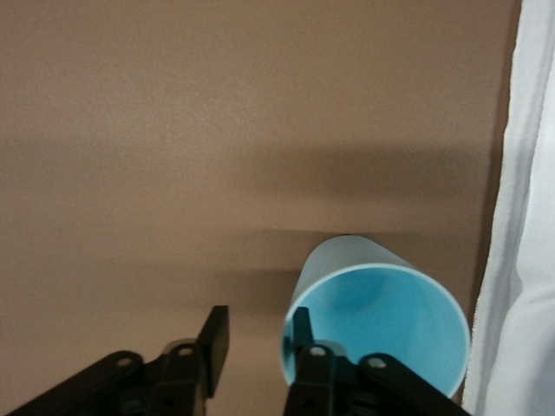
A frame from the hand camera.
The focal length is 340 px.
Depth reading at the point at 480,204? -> Maybe 20.4 cm.
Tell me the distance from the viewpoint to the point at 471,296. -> That's 21.5 cm.
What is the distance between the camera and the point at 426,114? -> The point at 426,114 sits about 19.6 cm away.
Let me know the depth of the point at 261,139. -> About 20.2 cm from the camera.
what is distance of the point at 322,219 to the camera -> Roughly 21.0 cm from the viewpoint.
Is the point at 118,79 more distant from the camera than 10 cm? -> Yes.
